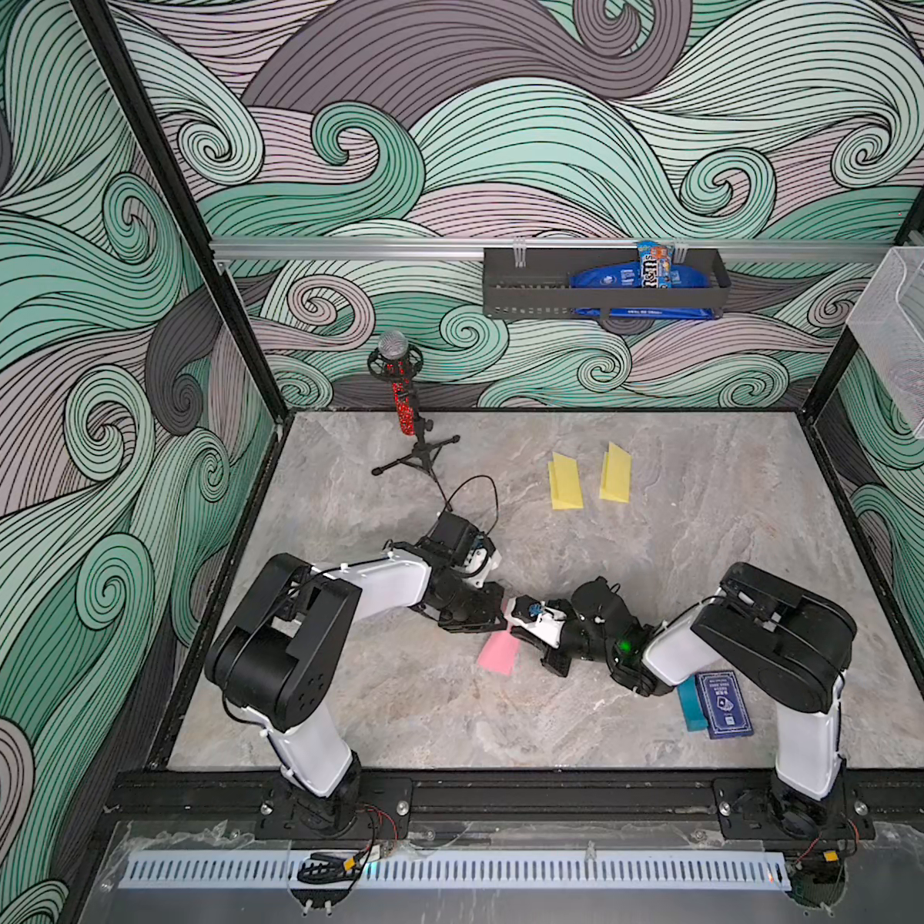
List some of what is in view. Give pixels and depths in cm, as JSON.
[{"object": "dark blue card deck", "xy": [721, 698], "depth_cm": 82.3}, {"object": "black base rail", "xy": [126, 805], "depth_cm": 76.0}, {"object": "black tripod mic stand", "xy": [402, 362], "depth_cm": 97.9}, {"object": "white perforated cable duct", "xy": [144, 870], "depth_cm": 70.5}]
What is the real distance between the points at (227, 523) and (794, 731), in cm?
99.2
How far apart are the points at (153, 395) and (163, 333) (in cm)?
10.2
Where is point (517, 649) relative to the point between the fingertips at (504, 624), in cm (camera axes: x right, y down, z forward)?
2.2, 3.1, -2.8
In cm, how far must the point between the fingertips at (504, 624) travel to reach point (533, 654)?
6.6
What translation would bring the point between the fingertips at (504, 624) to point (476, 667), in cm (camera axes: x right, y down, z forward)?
-4.3, 5.4, -4.1
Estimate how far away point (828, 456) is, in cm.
122.4
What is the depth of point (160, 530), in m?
0.873
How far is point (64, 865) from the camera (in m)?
0.688
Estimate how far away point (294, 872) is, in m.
0.705
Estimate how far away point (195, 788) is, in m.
0.771
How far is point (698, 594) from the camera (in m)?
0.957
